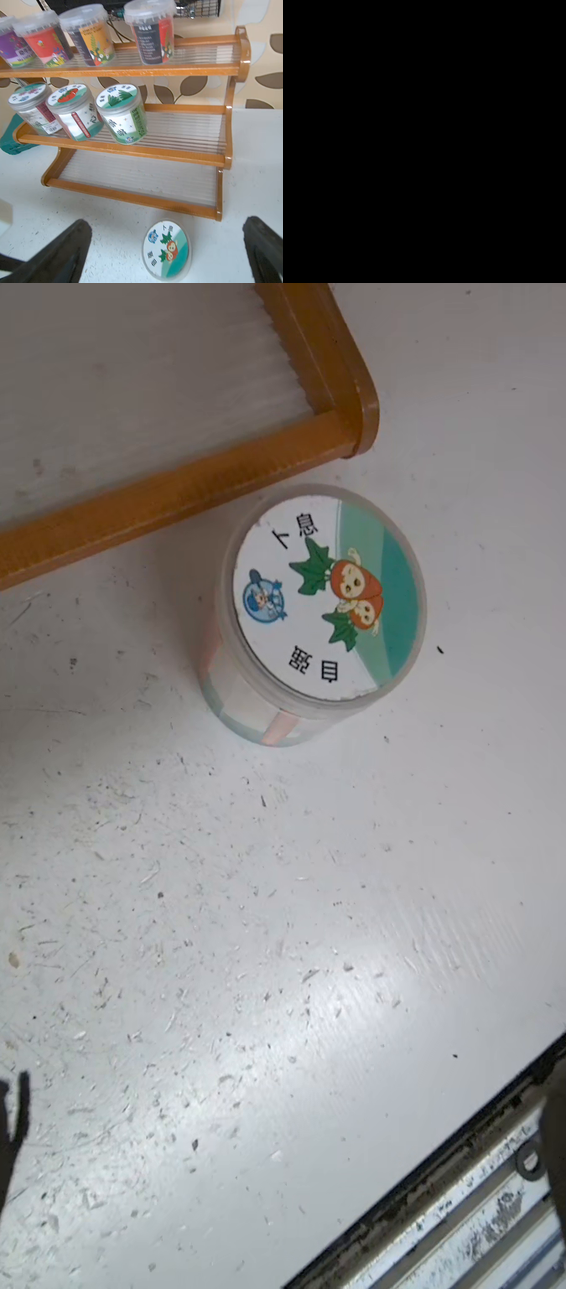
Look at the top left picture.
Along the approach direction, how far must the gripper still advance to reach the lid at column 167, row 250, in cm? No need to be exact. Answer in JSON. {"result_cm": 9}
